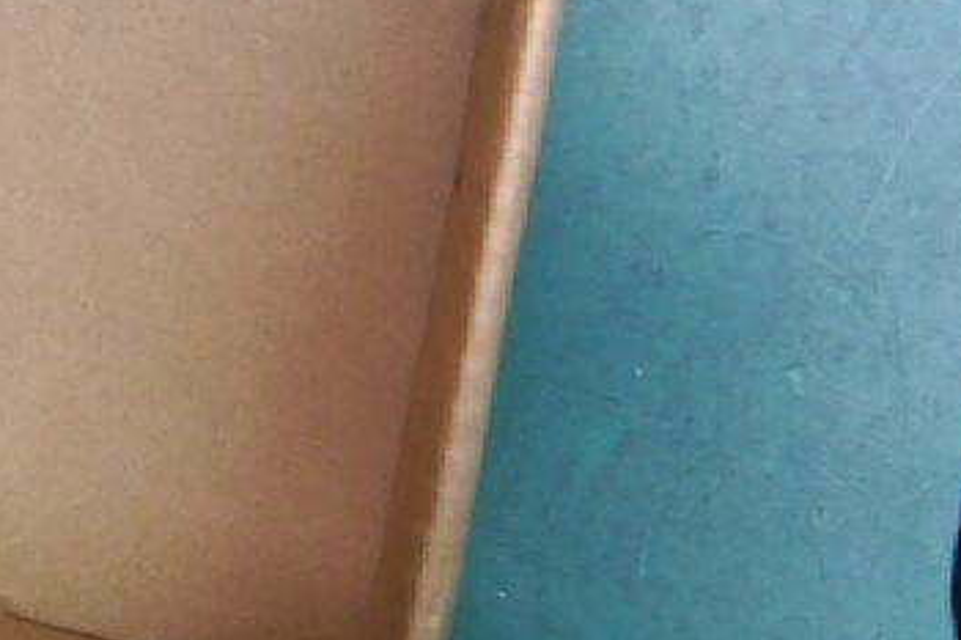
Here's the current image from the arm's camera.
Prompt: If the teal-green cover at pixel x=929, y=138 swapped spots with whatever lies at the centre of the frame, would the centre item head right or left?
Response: Right

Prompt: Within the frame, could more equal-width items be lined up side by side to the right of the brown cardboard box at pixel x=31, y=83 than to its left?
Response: Yes

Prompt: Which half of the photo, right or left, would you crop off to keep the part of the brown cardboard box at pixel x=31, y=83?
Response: Right

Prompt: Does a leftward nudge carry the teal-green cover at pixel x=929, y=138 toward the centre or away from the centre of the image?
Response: Toward the centre

